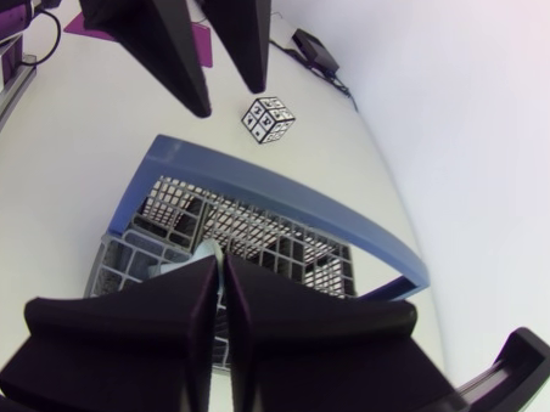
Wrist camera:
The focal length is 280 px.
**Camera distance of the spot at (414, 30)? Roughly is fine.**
27 inches

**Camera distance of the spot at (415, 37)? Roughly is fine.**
27 inches

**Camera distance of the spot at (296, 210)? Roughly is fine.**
5 inches

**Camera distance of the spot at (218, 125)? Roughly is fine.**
18 inches

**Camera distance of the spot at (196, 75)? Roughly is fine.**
4 inches

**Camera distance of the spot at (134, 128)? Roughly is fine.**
14 inches

